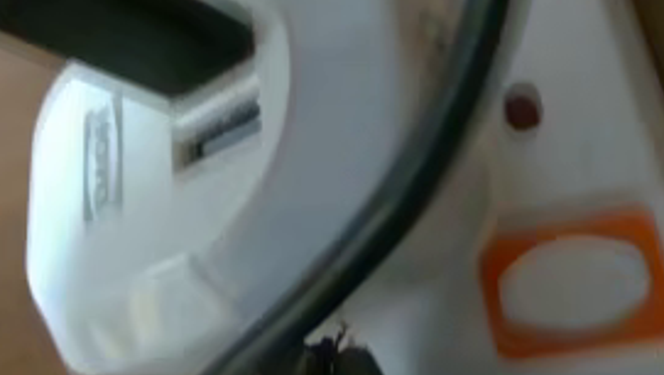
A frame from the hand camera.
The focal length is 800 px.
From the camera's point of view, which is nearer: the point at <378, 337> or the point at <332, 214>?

The point at <332, 214>.

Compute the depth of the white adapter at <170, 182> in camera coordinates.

10.0 centimetres.

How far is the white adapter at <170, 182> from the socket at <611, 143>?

5.6 centimetres.

